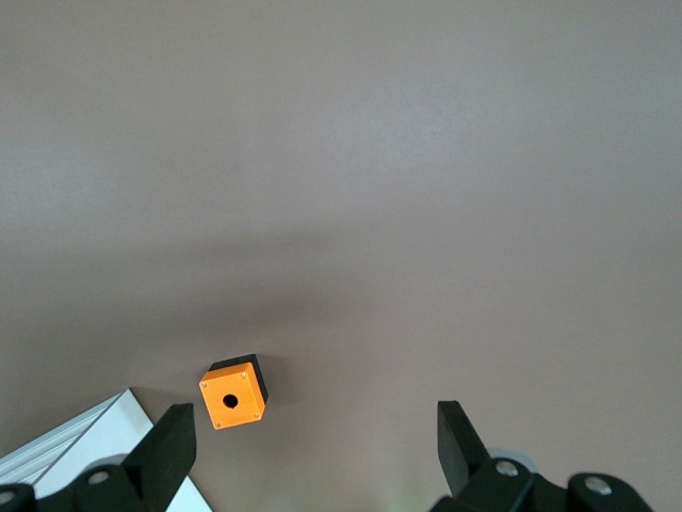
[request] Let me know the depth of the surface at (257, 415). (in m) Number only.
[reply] 0.588
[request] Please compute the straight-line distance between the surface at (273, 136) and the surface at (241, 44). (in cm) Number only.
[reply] 12.7
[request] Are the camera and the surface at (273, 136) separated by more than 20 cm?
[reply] yes
